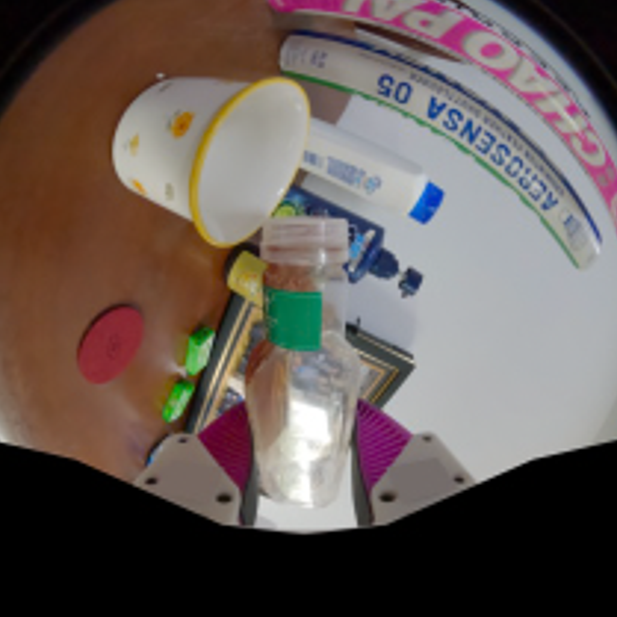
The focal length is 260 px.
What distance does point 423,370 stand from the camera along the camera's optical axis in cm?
48.9

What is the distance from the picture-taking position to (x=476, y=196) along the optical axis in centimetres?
37.4

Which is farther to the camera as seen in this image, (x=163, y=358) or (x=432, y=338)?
(x=432, y=338)

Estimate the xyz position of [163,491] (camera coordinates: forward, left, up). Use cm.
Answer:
(5.6, 4.6, -6.0)

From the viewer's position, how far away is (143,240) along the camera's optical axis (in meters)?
0.172

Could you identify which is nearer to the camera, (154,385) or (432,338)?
(154,385)

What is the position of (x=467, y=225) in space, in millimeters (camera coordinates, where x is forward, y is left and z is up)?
(395, -298, 151)

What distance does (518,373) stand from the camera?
17.61 inches

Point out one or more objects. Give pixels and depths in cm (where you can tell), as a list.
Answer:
- brown table (48, 281)
- red round disc (110, 346): 18.4 cm
- green label (296, 320)

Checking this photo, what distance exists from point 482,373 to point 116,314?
0.641 m

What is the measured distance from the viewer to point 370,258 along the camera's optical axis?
28.7 cm

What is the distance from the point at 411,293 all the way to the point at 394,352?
0.519 ft

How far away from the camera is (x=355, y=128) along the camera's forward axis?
38.6cm

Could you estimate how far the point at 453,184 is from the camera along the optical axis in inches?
14.93

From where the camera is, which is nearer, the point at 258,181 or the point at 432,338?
the point at 258,181

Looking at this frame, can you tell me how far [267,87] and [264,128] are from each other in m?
0.051

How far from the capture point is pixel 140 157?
3.45 inches

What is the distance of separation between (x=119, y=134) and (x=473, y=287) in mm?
546
